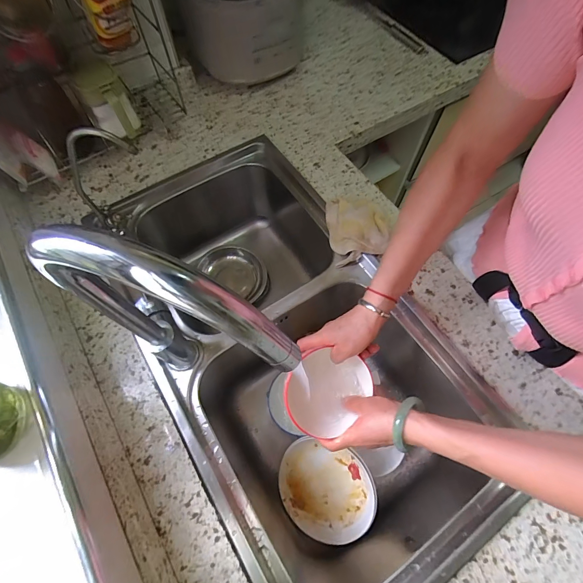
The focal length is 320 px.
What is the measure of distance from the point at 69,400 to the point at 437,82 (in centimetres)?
96.9

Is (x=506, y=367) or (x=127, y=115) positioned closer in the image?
(x=506, y=367)

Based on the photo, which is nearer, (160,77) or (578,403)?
(578,403)

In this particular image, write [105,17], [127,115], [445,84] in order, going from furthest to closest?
[445,84] > [127,115] > [105,17]

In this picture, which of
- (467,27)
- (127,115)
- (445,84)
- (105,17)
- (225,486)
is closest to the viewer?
(225,486)

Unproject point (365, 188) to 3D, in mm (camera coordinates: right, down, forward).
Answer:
(146, -203, 634)

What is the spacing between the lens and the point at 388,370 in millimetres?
672

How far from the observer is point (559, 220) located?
0.28 metres

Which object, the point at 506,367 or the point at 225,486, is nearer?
the point at 225,486

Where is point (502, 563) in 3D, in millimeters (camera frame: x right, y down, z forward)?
(254, 326, 388)

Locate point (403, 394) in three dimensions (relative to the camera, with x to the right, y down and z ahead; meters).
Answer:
(0.227, 0.207, 0.654)

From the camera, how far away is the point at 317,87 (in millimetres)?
770

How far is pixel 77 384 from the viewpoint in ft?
1.44

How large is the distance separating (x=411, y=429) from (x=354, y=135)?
1.968ft

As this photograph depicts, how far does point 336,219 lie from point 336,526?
1.724 feet

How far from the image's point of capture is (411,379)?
2.171 feet

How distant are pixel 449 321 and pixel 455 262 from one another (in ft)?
0.36

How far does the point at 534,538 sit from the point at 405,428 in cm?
22.0

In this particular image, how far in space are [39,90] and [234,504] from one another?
0.69 m

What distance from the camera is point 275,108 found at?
731mm

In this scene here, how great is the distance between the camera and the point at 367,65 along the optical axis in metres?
0.80

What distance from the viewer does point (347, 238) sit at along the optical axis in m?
0.56

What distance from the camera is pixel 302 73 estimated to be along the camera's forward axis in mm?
779
